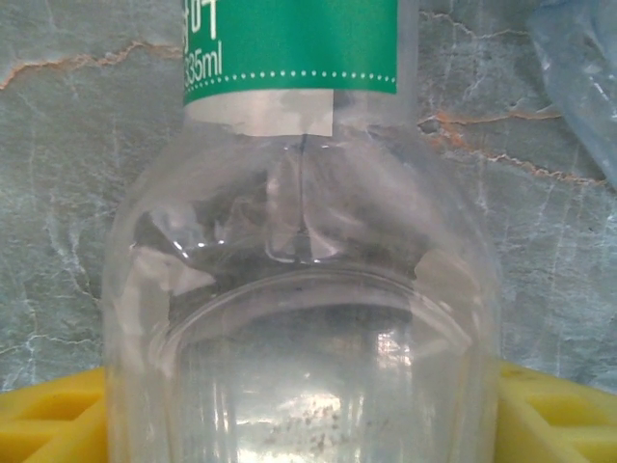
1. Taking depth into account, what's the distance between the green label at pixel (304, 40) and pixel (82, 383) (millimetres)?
82
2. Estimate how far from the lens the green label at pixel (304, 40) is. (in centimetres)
7.4
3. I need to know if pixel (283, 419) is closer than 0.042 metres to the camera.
no
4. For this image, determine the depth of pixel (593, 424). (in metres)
0.062
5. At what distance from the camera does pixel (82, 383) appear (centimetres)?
7.6
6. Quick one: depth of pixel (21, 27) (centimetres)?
8.5
